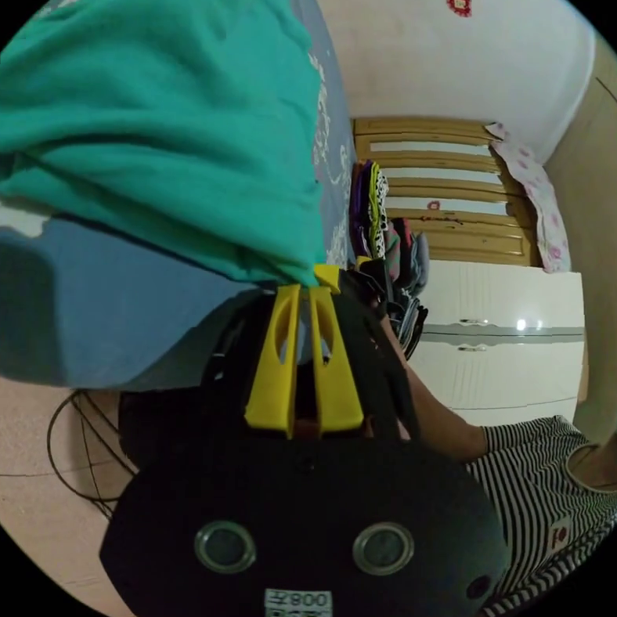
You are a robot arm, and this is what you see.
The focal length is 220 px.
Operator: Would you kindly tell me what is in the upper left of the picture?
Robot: It is a crumpled piece of green fabric.
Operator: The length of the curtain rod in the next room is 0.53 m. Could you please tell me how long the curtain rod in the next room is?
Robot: The curtain rod in the next room is 0.53 m long.
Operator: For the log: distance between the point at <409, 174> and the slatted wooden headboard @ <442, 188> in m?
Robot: 0.42
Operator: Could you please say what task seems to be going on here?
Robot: Someone seems to be handling a piece of fabric on a bed with a gripper, perhaps to fold or tidy it.
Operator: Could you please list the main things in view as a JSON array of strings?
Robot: ["green cloth", "bed", "yellow gripper jaws", "black gripper body", "pile of clothes", "slatted wooden furniture", "white cabinet", "person in striped top", "black cable", "tiled floor"]
